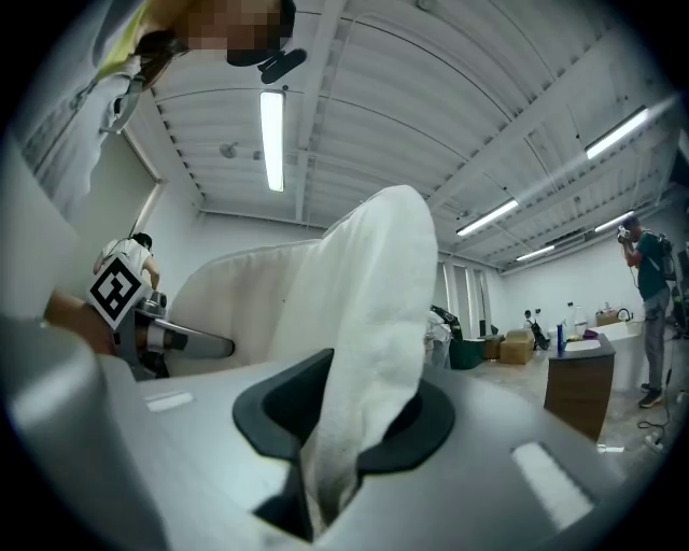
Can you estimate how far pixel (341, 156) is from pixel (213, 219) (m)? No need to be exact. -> Measured in 3D, the distance from pixel (213, 219) to pixel (341, 156) is 2.6 meters.
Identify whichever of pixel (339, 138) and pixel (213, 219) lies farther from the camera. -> Between pixel (339, 138) and pixel (213, 219), the object deeper in the scene is pixel (213, 219).
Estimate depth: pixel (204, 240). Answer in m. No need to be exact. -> The scene depth at pixel (204, 240) is 2.3 meters.
